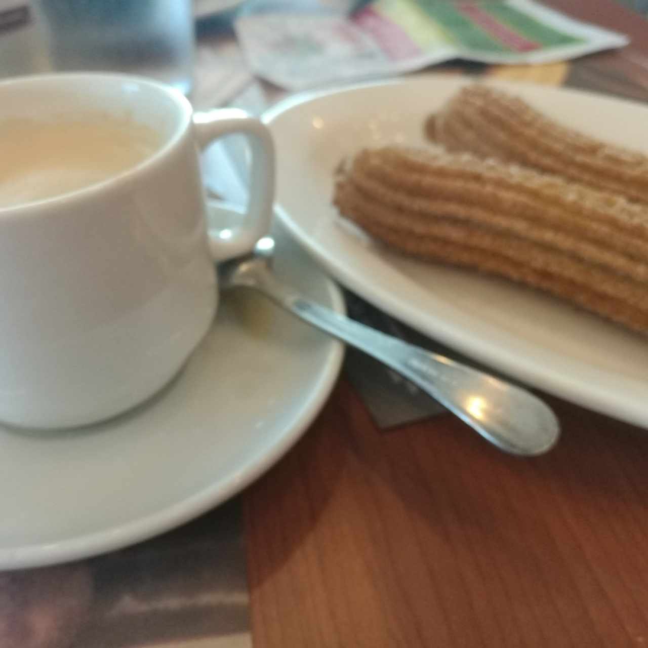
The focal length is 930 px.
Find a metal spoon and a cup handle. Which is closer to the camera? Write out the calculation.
Metal spoon: pixel (415, 363), depth: about 24.9 cm
Cup handle: pixel (258, 178), depth: about 28.0 cm
Comparison: 24.9 < 28.0
Answer: metal spoon
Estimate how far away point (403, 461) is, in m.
0.248
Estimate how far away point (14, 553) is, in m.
0.210
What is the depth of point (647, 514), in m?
0.235
